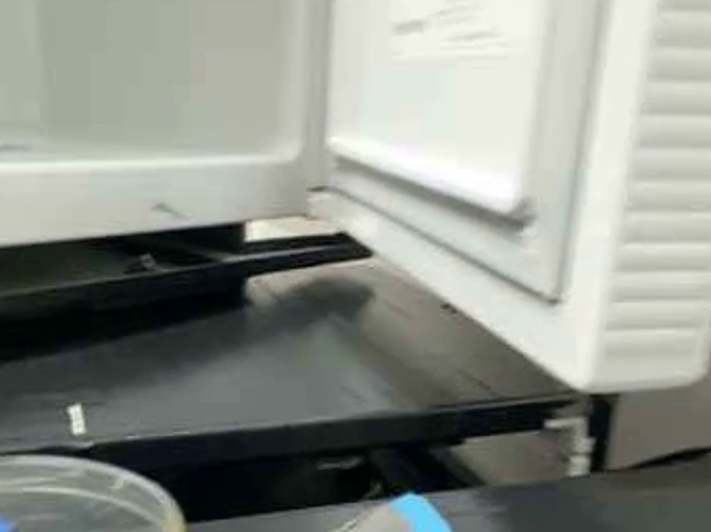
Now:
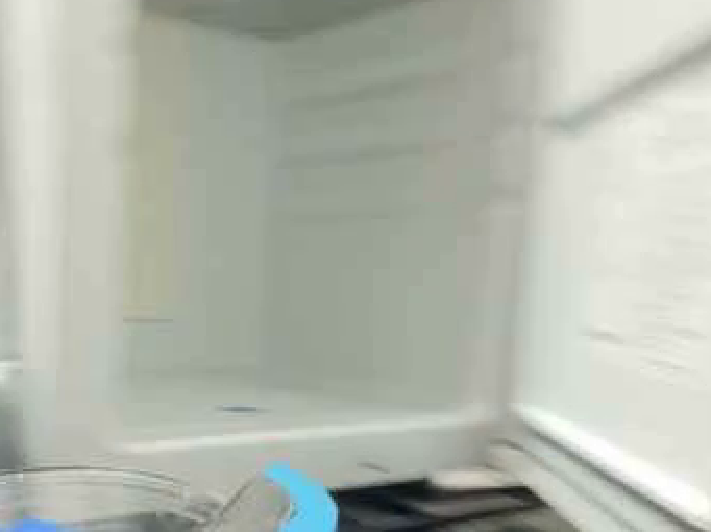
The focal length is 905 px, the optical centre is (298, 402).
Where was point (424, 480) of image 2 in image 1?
[229, 228]
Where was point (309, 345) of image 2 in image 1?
[99, 91]
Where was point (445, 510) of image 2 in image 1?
[251, 258]
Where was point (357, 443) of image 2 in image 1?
[145, 183]
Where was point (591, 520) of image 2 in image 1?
[398, 247]
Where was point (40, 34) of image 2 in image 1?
out of view
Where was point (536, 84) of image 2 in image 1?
out of view
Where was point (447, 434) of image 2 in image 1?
[251, 176]
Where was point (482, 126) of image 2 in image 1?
out of view
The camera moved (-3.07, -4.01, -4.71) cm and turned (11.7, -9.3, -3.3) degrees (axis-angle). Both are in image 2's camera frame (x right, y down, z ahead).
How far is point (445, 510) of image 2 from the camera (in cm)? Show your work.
Match in image 1: (251, 258)
Lens distortion: small
Without the rotation = (251, 258) rotated by (-11.7, 9.3, 3.3) degrees = (401, 446)
Disparity in y = 446 − 510 = -64 px
Pixels from centre = 446 − 402 = 44 px
Depth = (focal length × move down − pixels from centre × move ahead) / disparity = (905 × (-4.01) − 44 × (-4.71)) / (-64) = (-3629.05 − (-207.24)) / (-64) = -3421.81 / (-64) = 53.5 cm
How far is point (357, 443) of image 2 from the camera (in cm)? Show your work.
Match in image 1: (145, 183)
Lens distortion: small
Without the rotation = (145, 183) rotated by (-11.7, 9.3, 3.3) degrees = (303, 370)
Disparity in y = 370 − 443 = -73 px
Pixels from centre = 370 − 402 = -32 px
Depth = (focal length × move down − pixels from centre × move ahead) / disparity = (905 × (-4.01) − (-32) × (-4.71)) / (-73) = (-3629.05 − 150.72) / (-73) = -3779.77 / (-73) = 51.8 cm
